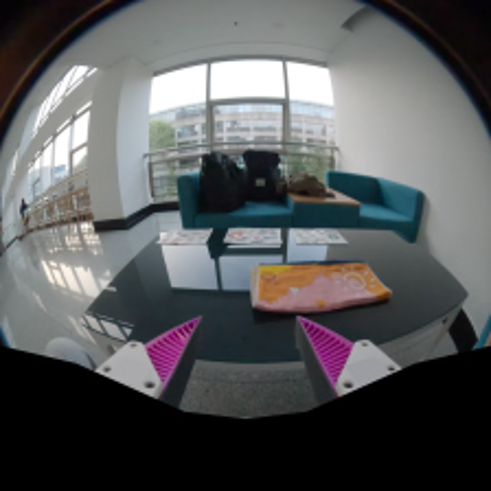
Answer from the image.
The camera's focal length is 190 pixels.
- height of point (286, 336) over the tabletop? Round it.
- 0.00 meters
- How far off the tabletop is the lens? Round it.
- 0.28 meters
